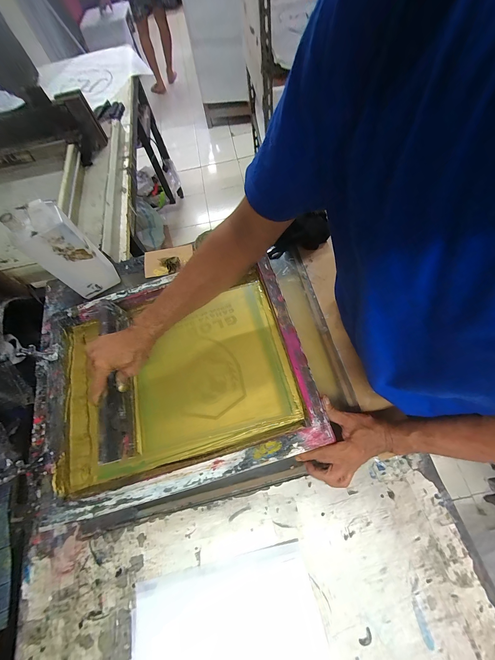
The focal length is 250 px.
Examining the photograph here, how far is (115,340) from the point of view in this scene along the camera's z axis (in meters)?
0.404

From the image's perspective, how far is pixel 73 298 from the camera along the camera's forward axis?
623 millimetres

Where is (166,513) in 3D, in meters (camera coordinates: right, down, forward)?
(-0.140, 0.316, 0.428)

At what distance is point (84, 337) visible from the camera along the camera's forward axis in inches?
21.84

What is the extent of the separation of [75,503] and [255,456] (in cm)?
30.4

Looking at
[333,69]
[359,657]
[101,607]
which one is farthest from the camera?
[101,607]

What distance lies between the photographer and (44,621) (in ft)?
1.257

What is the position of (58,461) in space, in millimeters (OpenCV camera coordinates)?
(-335, 235, 442)

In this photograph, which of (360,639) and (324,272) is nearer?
(360,639)

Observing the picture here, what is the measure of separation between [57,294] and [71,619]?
619 millimetres

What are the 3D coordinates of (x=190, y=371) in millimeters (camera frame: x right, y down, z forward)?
(-115, 83, 497)

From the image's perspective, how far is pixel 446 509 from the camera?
1.300ft

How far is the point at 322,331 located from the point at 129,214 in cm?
69.2

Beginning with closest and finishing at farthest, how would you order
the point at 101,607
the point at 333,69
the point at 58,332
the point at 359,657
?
1. the point at 333,69
2. the point at 359,657
3. the point at 101,607
4. the point at 58,332

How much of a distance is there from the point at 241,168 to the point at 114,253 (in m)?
1.406

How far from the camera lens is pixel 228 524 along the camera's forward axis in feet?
1.360

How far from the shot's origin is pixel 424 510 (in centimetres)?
39.9

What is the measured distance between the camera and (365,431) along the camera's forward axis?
0.393 m

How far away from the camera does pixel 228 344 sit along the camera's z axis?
50.7cm

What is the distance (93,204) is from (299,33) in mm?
982

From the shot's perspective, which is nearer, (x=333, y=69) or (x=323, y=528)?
(x=333, y=69)

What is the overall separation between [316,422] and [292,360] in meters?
0.106
